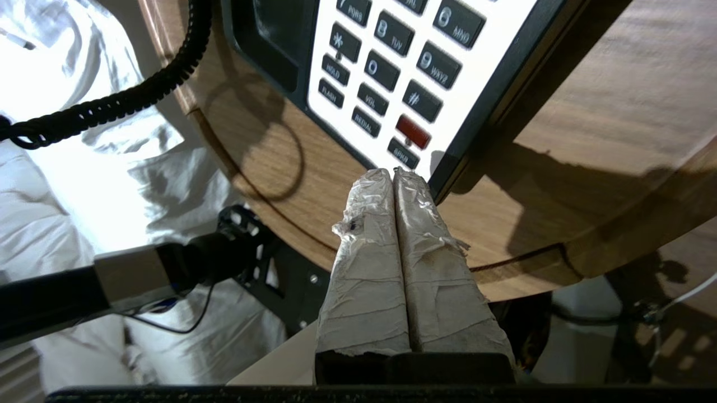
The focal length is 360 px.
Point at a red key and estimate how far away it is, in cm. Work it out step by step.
Pixel: (406, 126)
Opposite edges: (398, 120), (427, 144)
Apparent span = √((427 − 398)² + (144 − 120)²) = 38 px
Physical span ≈ 1.5 cm
Distance = focal length × physical span / apparent span = 360 × 1.5 / 38 = 14.2 cm
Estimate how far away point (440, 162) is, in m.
0.136
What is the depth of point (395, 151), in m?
0.149
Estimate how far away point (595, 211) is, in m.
0.142
